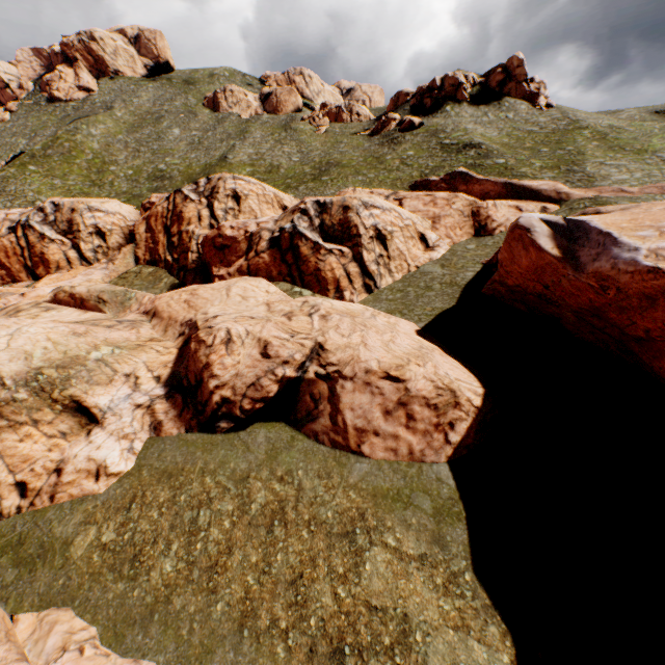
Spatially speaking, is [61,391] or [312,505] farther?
[61,391]

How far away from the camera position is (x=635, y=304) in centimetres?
1224

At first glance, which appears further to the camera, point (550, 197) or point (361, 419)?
point (550, 197)

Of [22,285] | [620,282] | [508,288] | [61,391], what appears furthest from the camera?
[22,285]

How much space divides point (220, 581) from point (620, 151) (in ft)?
179

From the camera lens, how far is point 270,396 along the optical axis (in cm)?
1517

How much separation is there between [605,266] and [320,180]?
42291mm

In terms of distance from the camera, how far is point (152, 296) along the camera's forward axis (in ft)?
89.3

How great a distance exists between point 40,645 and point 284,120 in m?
85.9

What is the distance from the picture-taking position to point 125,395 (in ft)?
53.0

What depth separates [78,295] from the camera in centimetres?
2584

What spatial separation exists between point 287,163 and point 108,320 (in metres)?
46.6

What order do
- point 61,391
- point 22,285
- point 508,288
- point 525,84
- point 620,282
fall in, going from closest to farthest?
1. point 620,282
2. point 61,391
3. point 508,288
4. point 22,285
5. point 525,84

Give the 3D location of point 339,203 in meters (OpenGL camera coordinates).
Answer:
(0.52, 10.01, -25.72)

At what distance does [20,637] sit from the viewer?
32.4 ft

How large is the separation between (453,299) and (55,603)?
76.4 ft

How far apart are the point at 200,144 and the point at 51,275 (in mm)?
46687

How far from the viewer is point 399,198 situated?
109 feet

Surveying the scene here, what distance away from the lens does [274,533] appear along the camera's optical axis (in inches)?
468

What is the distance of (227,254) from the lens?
1066 inches

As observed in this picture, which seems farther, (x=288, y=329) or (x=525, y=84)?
(x=525, y=84)

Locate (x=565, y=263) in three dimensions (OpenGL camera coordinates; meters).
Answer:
(10.46, 3.10, -14.91)

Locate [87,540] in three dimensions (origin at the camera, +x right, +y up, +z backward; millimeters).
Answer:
(-9211, -7842, -12516)
